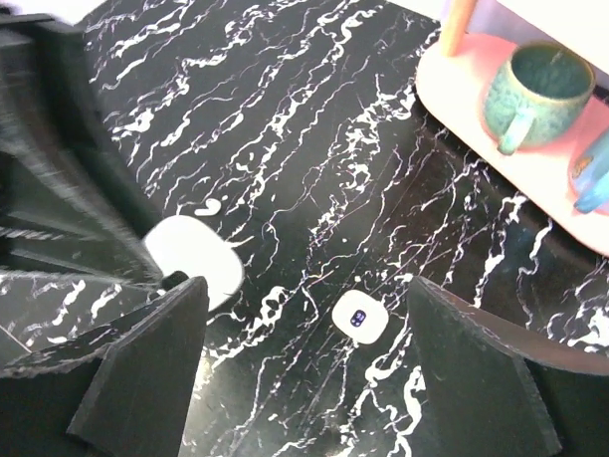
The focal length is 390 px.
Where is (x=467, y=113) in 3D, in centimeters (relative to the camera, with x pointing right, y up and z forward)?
(20.9, 14.8, 49.7)

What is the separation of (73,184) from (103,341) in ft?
0.338

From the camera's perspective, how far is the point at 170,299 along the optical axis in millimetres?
119

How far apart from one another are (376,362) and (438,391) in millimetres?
294

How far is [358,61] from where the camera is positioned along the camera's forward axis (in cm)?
58.3

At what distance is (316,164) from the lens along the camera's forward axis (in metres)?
0.501

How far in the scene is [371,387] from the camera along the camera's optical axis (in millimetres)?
382

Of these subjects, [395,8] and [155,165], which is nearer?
[155,165]

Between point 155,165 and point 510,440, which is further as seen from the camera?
point 155,165

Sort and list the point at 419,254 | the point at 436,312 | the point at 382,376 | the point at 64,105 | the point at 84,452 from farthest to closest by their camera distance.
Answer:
the point at 419,254 → the point at 382,376 → the point at 64,105 → the point at 436,312 → the point at 84,452

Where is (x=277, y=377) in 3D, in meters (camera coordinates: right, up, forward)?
(-0.027, -0.150, 0.388)

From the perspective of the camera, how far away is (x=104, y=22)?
62.9cm

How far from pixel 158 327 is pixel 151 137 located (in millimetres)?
477

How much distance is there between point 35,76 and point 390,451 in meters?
0.384

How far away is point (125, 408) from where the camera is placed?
0.274 ft

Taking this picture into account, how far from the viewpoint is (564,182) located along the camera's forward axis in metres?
0.448

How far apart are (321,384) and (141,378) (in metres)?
0.321

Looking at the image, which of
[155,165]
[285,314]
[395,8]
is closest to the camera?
[285,314]

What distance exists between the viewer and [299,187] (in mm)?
486

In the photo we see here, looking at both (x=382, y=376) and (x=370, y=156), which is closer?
(x=382, y=376)

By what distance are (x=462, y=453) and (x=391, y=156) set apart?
0.441m

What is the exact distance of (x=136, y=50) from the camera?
601 mm

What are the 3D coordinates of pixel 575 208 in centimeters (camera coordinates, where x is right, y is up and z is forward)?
(28.3, 2.1, 40.0)
